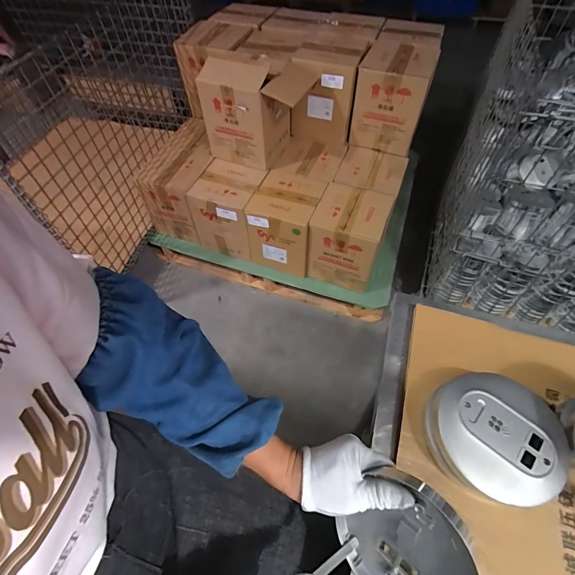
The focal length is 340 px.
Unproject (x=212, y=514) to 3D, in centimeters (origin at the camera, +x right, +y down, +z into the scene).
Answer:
(-8.2, 24.9, 37.1)

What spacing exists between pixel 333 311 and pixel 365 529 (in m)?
0.950

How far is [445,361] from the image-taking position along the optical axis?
0.461m

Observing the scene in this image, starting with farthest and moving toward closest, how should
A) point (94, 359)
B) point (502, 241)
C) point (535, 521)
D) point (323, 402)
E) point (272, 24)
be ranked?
point (272, 24), point (323, 402), point (502, 241), point (535, 521), point (94, 359)

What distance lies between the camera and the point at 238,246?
1243 millimetres

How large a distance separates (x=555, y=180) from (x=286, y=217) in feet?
2.938

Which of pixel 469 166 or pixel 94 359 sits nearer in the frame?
pixel 94 359

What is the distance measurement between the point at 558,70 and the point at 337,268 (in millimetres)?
1090

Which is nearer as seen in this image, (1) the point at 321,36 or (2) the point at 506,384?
(2) the point at 506,384

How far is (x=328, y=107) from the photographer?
45.58 inches

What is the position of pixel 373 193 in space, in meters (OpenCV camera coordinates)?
(0.293, -0.318, 1.147)

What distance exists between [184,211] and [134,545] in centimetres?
106.0

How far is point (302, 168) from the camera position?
120.3 cm

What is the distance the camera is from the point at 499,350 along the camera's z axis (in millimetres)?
461

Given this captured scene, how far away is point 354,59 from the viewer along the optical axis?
3.587 ft

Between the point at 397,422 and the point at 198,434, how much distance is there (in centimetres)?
24.2

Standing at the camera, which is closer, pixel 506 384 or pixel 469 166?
pixel 506 384

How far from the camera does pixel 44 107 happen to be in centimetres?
175.1

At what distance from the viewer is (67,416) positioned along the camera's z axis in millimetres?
215

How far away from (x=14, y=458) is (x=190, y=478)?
9.34 inches

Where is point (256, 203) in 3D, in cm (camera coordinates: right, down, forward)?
(-10.0, -27.0, 108.6)

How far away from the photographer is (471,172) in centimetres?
113.6

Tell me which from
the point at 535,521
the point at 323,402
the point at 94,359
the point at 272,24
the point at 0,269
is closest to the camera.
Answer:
the point at 0,269
